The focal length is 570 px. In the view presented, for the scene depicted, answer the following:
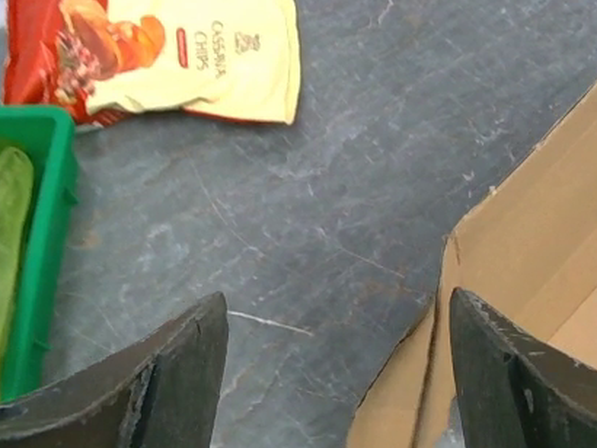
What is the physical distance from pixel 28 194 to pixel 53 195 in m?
0.032

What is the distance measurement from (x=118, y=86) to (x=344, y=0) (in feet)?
0.848

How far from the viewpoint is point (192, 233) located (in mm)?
488

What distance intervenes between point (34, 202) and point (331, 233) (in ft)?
0.785

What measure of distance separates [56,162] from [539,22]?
19.53 inches

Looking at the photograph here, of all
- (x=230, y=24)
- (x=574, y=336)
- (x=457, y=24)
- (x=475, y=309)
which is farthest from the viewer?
(x=457, y=24)

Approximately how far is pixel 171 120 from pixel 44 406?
484mm

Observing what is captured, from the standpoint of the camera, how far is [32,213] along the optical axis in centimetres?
45.9

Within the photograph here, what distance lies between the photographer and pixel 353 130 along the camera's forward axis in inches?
21.01

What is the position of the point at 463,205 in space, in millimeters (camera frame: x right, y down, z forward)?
(147, -16, 496)

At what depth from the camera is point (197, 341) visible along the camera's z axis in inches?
4.74

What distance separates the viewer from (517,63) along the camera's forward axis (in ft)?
1.869

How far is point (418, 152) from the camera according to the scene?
0.522 meters

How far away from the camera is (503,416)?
0.099 metres

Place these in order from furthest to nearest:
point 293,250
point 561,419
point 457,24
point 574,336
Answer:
point 457,24 → point 293,250 → point 574,336 → point 561,419

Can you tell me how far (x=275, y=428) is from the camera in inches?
16.37

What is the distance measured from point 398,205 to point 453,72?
167 mm

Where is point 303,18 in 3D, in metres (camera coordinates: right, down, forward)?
(0.006, -0.214, 0.598)

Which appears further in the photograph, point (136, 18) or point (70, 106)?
point (136, 18)

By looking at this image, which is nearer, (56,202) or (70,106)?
(56,202)

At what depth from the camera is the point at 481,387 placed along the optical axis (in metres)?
0.116

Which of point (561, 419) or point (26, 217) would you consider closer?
point (561, 419)

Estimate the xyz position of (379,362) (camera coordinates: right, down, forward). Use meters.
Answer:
(0.063, 0.107, 0.435)
